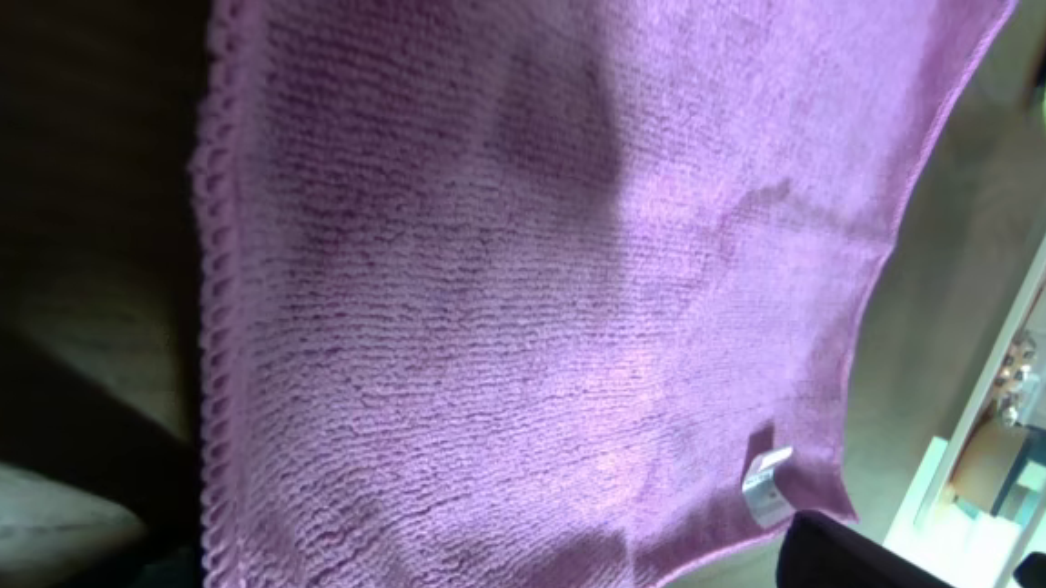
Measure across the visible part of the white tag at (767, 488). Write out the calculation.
Actual size ~ 3.3 cm
Edge pixels: (767, 452), (769, 527)
Size in the image = sqrt((769 - 767)**2 + (527 - 452)**2) = 75 px
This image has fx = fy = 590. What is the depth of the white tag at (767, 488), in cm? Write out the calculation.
Distance from the camera = focal length * actual size / size in the image = 590 * 3.3 / 75 = 26.0 cm
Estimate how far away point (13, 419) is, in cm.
7.4
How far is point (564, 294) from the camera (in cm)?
13.7
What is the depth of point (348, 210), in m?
0.09
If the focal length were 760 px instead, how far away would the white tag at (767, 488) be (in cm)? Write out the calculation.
Distance from the camera = focal length * actual size / size in the image = 760 * 3.3 / 75 = 33.4 cm
